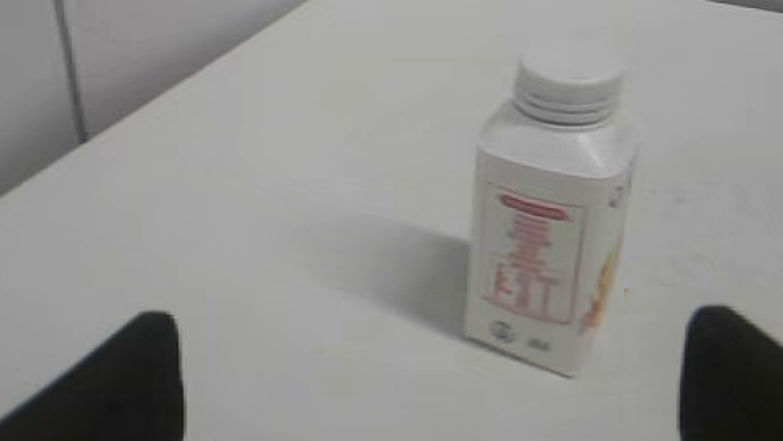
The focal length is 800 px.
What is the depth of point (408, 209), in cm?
43.0
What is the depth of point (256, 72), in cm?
57.4
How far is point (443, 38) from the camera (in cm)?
62.5
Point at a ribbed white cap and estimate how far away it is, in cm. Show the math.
Pixel: (569, 79)
Endpoints: (515, 81), (621, 81)
Size in the image = 621 − 515 = 106 px
Actual size ≈ 4.0 cm
Depth = focal length × actual size / size in the image = 800 × 4.0 / 106 = 30.2 cm
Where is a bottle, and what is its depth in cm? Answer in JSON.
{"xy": [557, 148], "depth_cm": 30.7}
